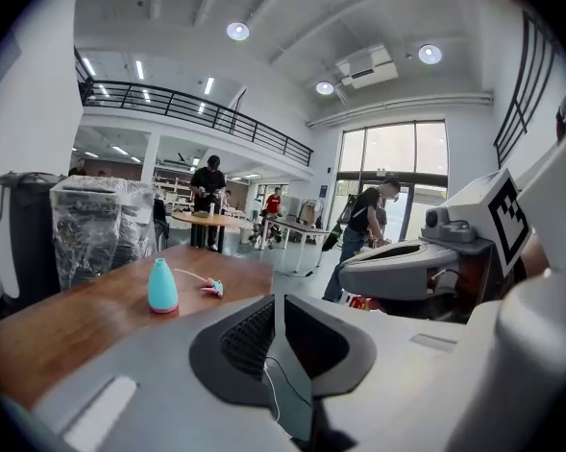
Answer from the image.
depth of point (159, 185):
3.0 m
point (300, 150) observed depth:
4.8 m
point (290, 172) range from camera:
4.7 m
